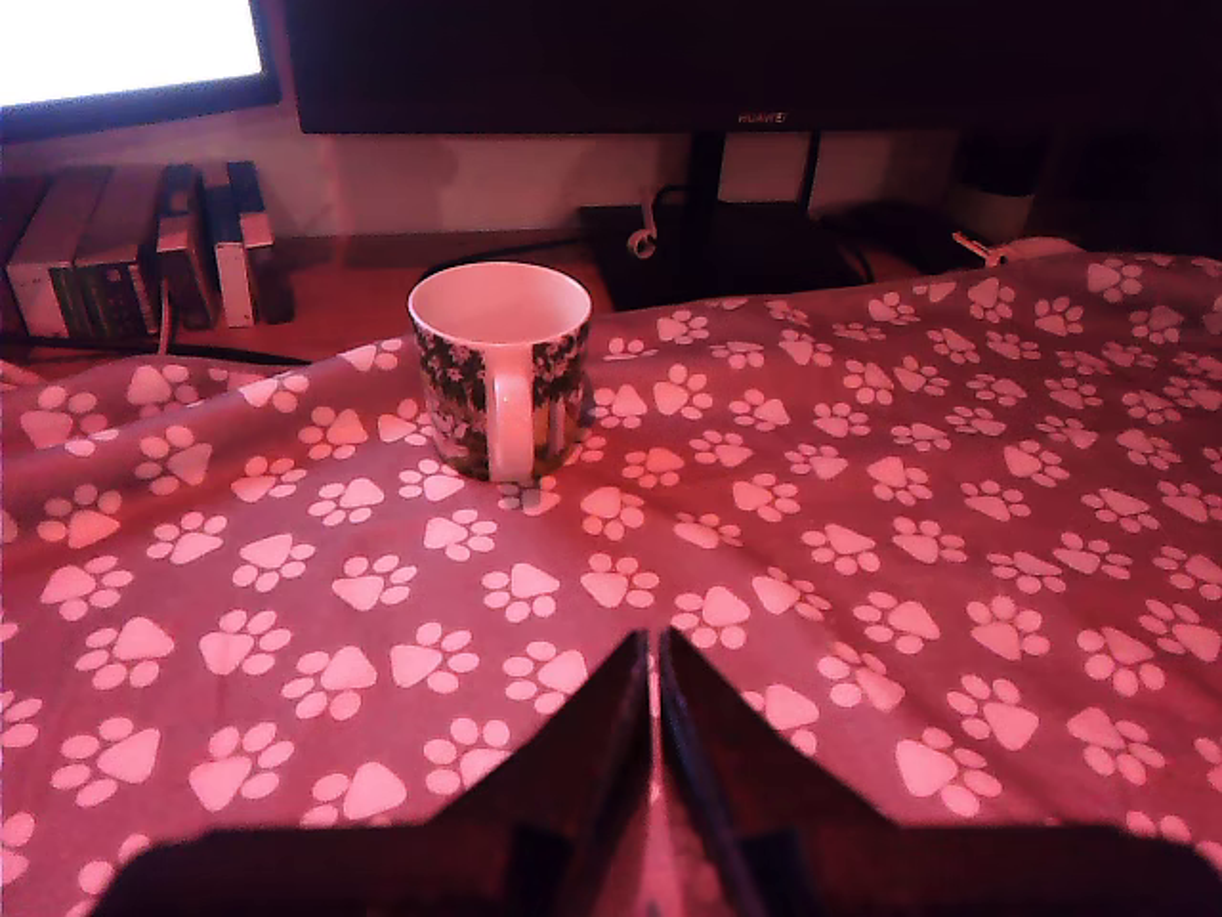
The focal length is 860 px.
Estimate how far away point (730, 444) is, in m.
0.444
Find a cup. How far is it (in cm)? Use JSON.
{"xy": [503, 325], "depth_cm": 43.4}
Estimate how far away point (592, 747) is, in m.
0.091
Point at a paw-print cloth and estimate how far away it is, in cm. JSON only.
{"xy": [923, 505], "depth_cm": 41.3}
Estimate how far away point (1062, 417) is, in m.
0.478
